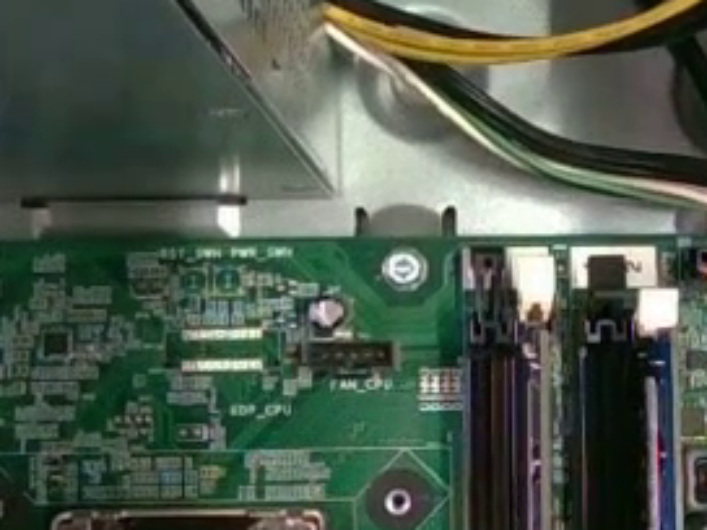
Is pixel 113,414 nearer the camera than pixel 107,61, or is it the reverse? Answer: Pixel 107,61.
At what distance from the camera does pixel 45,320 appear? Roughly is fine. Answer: Roughly 8 inches.
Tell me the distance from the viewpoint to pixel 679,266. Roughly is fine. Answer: Roughly 7 inches.
